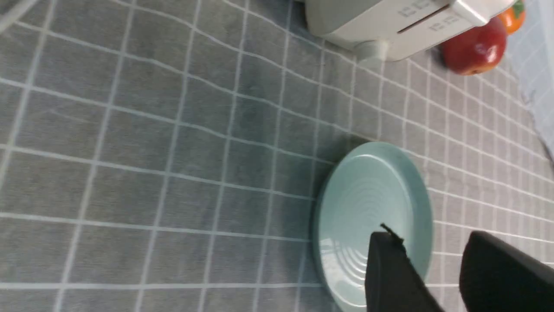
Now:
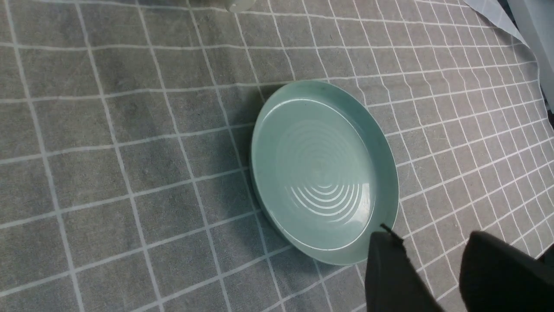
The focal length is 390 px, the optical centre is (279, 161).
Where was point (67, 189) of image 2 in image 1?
[181, 158]
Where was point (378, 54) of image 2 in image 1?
[451, 146]
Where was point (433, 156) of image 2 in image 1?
hidden
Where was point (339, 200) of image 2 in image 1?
hidden
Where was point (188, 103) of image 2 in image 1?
[292, 125]
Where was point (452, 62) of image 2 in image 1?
[506, 178]
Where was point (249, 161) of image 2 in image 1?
[320, 195]
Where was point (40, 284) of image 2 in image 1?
[131, 227]
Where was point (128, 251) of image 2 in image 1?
[201, 230]
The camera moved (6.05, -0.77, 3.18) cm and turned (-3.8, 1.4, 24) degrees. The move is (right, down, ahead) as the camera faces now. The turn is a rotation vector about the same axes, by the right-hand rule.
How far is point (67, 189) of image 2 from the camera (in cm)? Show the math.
Match in image 1: (181, 158)
Lens distortion: small
Without the rotation = (181, 158) rotated by (3.8, -1.4, -24) degrees = (173, 175)
Disparity in x = 173 - 67 = 106 px
Pixels from centre = 173 - 279 = -106 px
Depth = (focal length * move right - pixels from centre * move ahead) / disparity = (390 * 6.05 - (-106) * 3.18) / 106 = (2359.5 - (-337.08)) / 106 = 2696.58 / 106 = 25.4 cm
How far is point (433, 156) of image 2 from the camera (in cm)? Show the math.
Match in image 1: hidden, so can't triangulate
Depth by eye: about 54.6 cm
